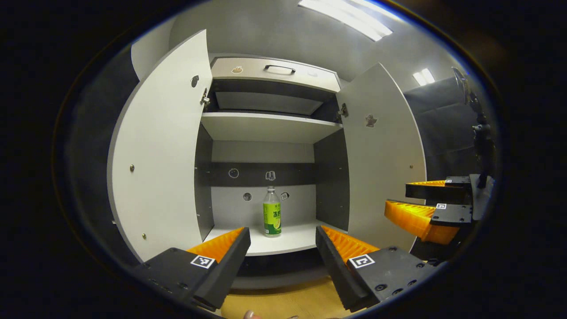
Prompt: Between the spot at (203, 141) and the spot at (382, 153), which is at greater depth?
Options: the spot at (382, 153) | the spot at (203, 141)
Response: the spot at (203, 141)

Prompt: Does the spot at (332, 75) fall at a range of less than 8 inches from the camera?
Options: No | Yes
Response: No

Prompt: How much distance separates the camera from the spot at (235, 166)?
Options: 23 inches | 45 inches
Response: 23 inches

Prompt: What's the distance from my viewpoint to the spot at (236, 115)?
Options: 15 inches | 23 inches
Response: 15 inches

Prompt: Please report the distance between the lens and the spot at (226, 216).
Options: 11 inches | 22 inches
Response: 22 inches

